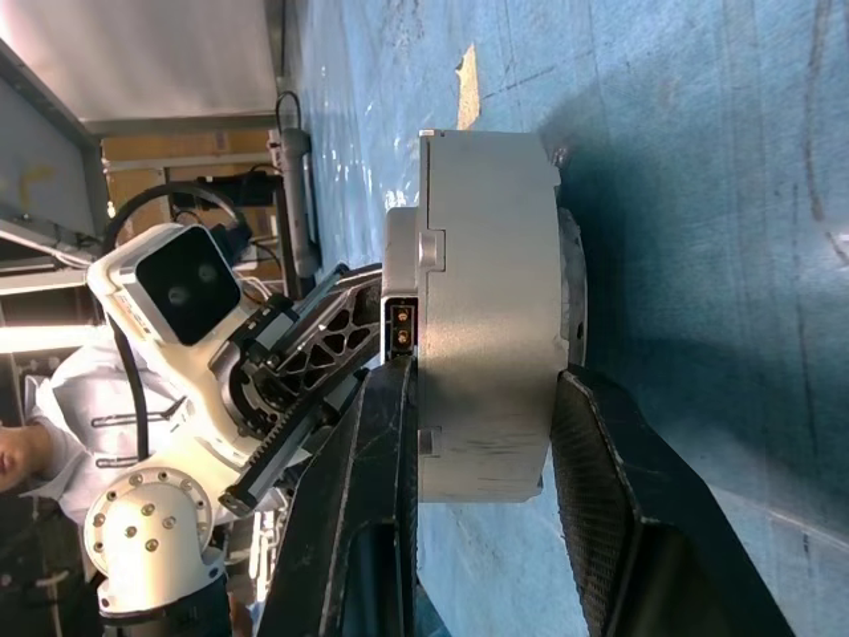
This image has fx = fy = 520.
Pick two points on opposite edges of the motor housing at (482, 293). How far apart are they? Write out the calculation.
Physical size ≈ 7.5 cm
Edges: (482, 133), (482, 500)
Size in pixels = 500 - 133 = 367 px
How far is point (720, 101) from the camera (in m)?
0.082
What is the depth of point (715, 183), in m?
0.085
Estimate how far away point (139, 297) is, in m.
0.195
